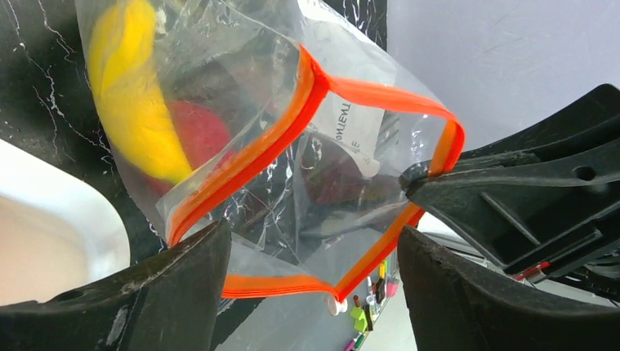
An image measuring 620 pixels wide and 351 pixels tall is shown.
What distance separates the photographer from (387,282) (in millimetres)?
981

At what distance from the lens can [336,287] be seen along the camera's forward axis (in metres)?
0.220

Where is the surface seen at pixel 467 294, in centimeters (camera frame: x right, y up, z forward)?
(3.4, -2.6, 7.5)

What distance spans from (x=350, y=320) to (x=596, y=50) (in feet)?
2.324

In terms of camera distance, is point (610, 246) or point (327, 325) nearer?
point (610, 246)

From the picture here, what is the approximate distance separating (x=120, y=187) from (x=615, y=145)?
33.2 centimetres

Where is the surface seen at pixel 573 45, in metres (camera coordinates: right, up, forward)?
(0.431, 0.213, 0.566)

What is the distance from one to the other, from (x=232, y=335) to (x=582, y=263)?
0.405 meters

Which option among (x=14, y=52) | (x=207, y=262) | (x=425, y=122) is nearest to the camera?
(x=207, y=262)

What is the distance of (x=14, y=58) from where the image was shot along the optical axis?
0.732ft

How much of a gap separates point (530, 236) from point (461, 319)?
13.1 centimetres

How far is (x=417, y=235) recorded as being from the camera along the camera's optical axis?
0.400ft

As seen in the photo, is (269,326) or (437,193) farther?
(269,326)

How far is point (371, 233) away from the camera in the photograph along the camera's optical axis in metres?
0.203

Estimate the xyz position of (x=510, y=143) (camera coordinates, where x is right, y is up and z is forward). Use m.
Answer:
(0.104, 0.017, 0.179)

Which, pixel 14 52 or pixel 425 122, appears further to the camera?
pixel 14 52

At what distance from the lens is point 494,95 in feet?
2.175

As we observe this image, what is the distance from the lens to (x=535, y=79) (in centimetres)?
61.6

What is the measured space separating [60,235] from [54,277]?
0.025 meters

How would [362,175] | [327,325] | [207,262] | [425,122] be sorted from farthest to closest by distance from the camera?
[327,325] > [362,175] > [425,122] > [207,262]

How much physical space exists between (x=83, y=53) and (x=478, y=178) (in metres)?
0.272

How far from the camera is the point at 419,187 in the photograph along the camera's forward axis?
0.539 ft

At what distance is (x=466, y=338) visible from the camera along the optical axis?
7.6 cm
